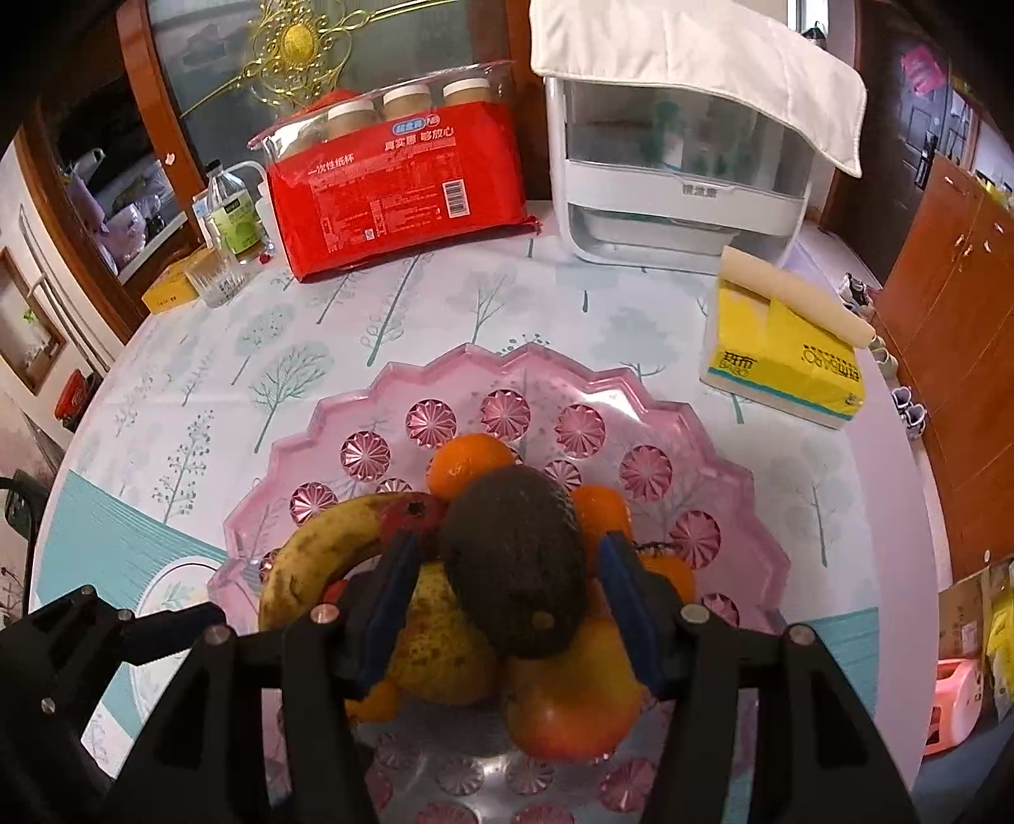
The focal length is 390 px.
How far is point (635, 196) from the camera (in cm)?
27.0
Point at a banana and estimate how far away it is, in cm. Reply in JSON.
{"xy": [336, 539], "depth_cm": 17.4}
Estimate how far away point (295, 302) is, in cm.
39.2
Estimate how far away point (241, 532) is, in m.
0.167
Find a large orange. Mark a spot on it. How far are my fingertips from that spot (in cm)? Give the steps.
Where the fingertips would meet: at (511, 542), depth ≈ 12.9 cm
Large orange: at (469, 456), depth ≈ 19.0 cm
Ahead = object depth - fingertip depth = 19.0 - 12.9 = 6.1 cm
Right of the fingertips ≈ -2.0 cm
Down from the fingertips ≈ -2.7 cm
Distance = sqrt(ahead^2 + right^2 + down^2) = sqrt(6.1^2 + (-2.0)^2 + (-2.7)^2) = 7.0 cm
